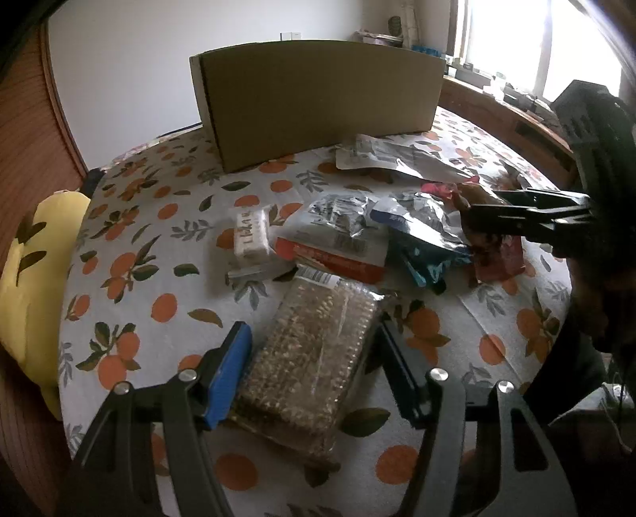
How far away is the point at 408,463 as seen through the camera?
3.16 inches

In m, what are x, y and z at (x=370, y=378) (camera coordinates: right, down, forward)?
(0.027, 0.057, 0.110)

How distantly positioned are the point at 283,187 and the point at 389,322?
14.8cm

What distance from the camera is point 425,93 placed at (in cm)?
24.3

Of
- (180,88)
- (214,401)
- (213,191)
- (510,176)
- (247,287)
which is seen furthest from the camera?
(180,88)

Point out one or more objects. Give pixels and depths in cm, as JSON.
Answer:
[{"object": "seed-bar packet", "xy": [313, 350], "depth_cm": 9.6}, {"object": "counter", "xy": [131, 318], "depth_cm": 12.5}]

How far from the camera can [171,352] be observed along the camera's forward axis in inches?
4.51

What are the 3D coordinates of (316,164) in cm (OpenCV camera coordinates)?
(0.1, -9.9, 22.8)

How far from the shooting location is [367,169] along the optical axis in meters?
0.224

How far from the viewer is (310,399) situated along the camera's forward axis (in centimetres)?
8.3

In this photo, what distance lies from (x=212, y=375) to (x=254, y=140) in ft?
0.675

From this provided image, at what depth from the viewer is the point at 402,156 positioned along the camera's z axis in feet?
0.711

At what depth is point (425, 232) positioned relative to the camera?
0.440 feet

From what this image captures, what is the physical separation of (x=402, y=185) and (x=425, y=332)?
14.1 centimetres

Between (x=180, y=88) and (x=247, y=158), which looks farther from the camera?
(x=180, y=88)

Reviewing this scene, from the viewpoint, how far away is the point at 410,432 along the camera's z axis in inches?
3.56

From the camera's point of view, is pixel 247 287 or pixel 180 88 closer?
pixel 247 287

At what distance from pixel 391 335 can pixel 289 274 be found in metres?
0.074
